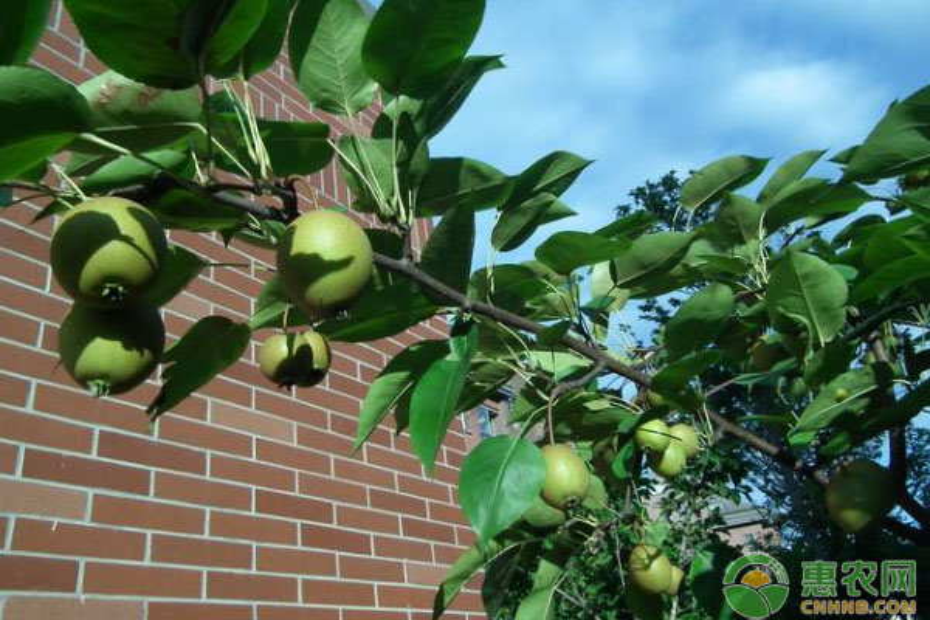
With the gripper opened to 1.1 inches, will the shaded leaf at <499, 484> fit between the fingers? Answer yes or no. No.
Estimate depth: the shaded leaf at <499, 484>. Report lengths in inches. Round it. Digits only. 26
